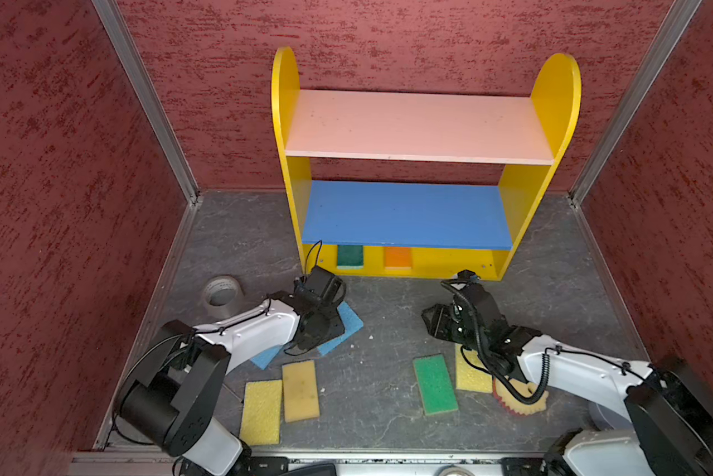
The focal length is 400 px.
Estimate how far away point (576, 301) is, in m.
1.010
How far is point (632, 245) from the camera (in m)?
1.029
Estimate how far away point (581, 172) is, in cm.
121.2
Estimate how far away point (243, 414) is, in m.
0.815
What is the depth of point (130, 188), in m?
0.953
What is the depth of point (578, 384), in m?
0.552
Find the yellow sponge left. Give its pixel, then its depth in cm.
(261, 425), 80.3 cm
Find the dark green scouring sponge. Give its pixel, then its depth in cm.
(350, 257), 105.6 cm
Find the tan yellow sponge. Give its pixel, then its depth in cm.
(299, 380), 85.8 cm
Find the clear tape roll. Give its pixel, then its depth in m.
(219, 291), 1.011 m
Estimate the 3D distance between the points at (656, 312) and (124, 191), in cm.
127.5
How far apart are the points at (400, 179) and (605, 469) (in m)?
0.863
